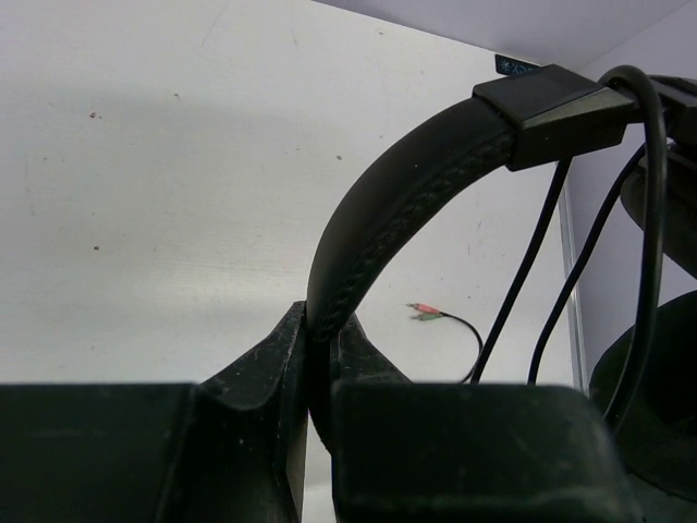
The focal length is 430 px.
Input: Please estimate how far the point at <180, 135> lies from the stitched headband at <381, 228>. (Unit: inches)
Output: 18.1
